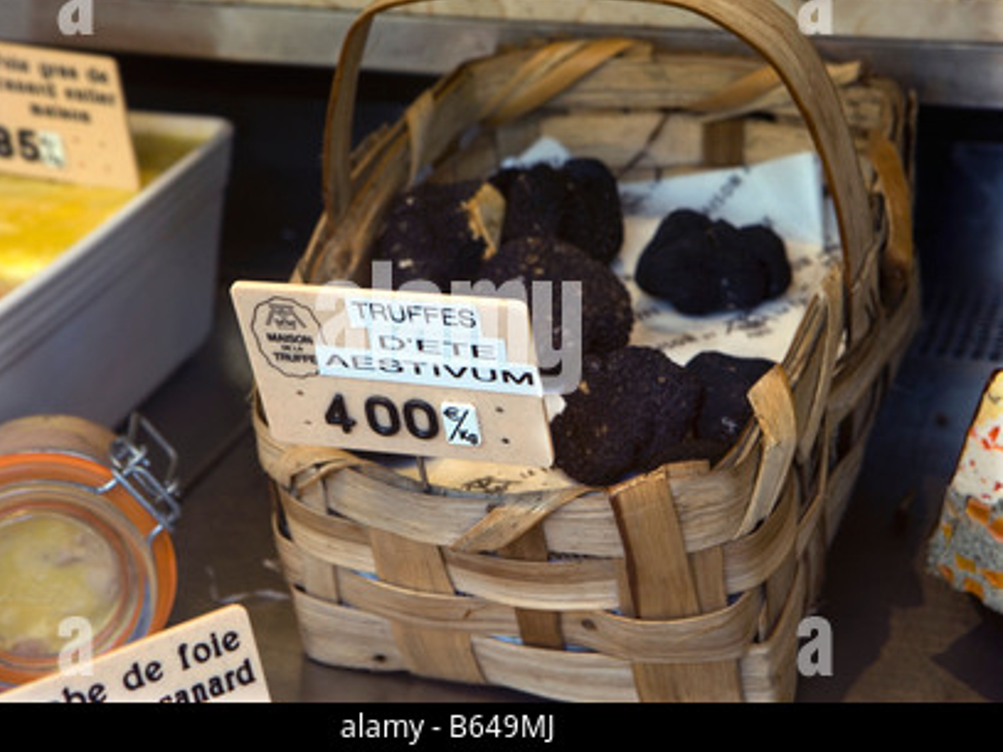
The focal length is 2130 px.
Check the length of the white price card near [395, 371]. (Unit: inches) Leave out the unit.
3.7

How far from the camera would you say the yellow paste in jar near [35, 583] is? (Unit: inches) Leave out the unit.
28.4

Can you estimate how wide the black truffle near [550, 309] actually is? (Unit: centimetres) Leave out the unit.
5.6

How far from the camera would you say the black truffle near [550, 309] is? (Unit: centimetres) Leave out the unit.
73.9

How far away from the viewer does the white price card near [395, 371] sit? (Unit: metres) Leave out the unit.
0.652

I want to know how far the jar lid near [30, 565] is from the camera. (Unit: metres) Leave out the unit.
0.721

